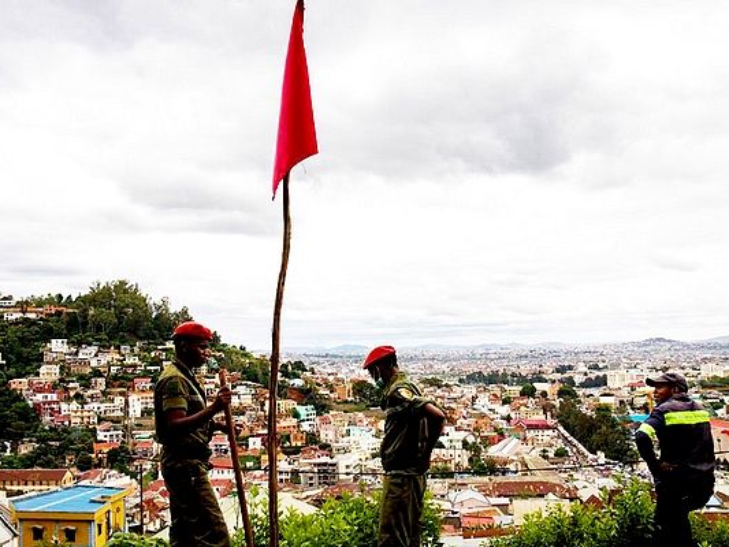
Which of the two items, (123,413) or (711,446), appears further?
(123,413)

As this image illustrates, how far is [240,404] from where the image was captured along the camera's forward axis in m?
51.8

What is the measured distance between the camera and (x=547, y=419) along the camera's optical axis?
7534cm

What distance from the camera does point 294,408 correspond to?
73.5 metres

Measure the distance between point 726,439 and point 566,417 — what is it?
46433mm

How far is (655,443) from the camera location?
360 centimetres

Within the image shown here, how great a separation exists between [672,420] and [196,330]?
7.47 ft

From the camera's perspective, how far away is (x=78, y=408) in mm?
57754

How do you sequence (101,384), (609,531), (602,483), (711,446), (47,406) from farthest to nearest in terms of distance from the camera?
(101,384), (47,406), (602,483), (609,531), (711,446)

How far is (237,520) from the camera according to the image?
12.1 ft

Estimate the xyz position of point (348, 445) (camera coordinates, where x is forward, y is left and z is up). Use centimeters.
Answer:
(5683, 129, -1343)

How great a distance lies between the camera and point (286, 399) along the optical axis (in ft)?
254

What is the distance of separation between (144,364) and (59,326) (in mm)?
15911

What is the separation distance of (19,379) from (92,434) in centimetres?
1316

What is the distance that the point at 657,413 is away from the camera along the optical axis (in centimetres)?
351

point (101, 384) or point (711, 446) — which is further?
point (101, 384)

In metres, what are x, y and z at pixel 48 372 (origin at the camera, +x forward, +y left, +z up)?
(64.53, 28.35, -8.90)

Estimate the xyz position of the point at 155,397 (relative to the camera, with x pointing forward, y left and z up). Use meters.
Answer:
(2.61, 0.76, -0.45)

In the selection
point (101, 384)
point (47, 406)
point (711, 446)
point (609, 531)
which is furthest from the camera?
point (101, 384)

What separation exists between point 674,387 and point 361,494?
175 centimetres

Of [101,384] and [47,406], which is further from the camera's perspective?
[101,384]

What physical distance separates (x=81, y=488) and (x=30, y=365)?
6434cm

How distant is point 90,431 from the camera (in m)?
53.0
